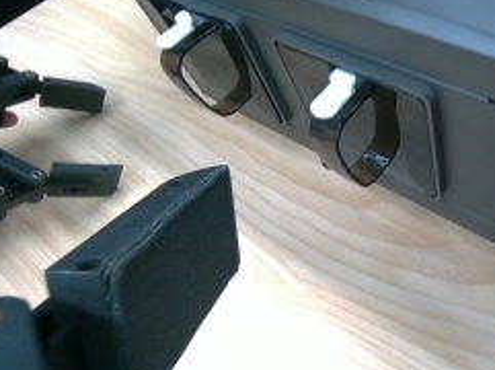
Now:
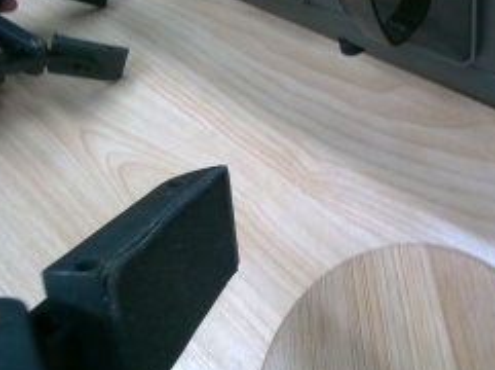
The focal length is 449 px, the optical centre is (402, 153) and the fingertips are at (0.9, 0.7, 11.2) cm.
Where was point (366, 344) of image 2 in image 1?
out of view
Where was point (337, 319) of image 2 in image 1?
out of view
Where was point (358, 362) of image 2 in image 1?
out of view
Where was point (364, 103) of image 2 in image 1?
[344, 221]
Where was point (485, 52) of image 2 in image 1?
[450, 192]
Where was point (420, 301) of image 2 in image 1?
out of view
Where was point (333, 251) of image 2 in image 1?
out of view
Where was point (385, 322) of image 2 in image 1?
out of view
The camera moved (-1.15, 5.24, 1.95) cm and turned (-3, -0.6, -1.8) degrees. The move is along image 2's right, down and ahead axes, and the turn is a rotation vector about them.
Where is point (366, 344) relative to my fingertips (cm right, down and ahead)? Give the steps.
In image 1: out of view, so can't triangulate
Estimated depth ≈ 9.7 cm
Right of the camera = (x - centre x) × depth / focal length = (366 - 402) × 9.7 / 449 = -0.8 cm
Down from the camera = (y - centre y) × depth / focal length = (344 - 153) × 9.7 / 449 = 4.1 cm
Offset = (right, down, depth) - fingertips = (-0.8, 4.1, 9.7) - (0.9, 0.7, 11.2) = (-1.7, 3.4, -1.5) cm
Between the fingers? no
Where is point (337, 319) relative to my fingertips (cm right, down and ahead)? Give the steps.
In image 1: out of view, so can't triangulate
Estimated depth ≈ 10.1 cm
Right of the camera = (x - centre x) × depth / focal length = (337 - 402) × 10.1 / 449 = -1.5 cm
Down from the camera = (y - centre y) × depth / focal length = (319 - 153) × 10.1 / 449 = 3.7 cm
Offset = (right, down, depth) - fingertips = (-1.5, 3.7, 10.1) - (0.9, 0.7, 11.2) = (-2.4, 3.0, -1.1) cm
Between the fingers? no
